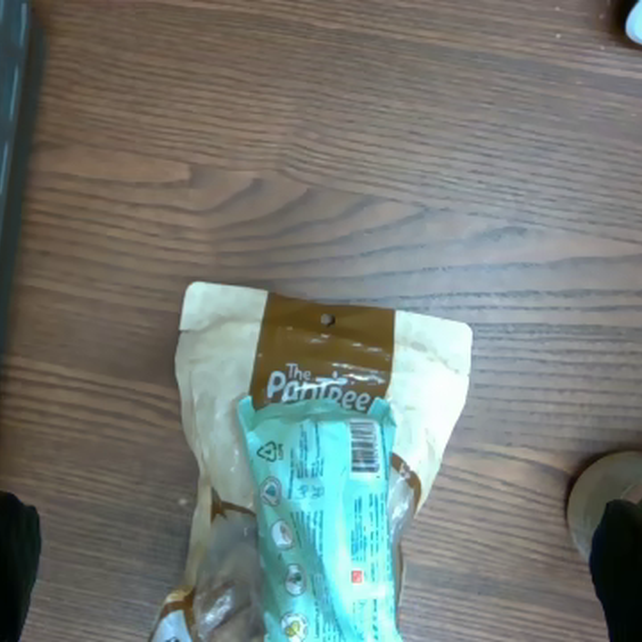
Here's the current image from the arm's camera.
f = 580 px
Question: Relative to my fingertips, how far to the side is the teal packet @ <320, 444>?
Answer: 0.2 inches right

Question: How far forward must the end effector still travel before its fingertips draw level with the teal packet @ <320, 444>?
Answer: about 5.6 inches

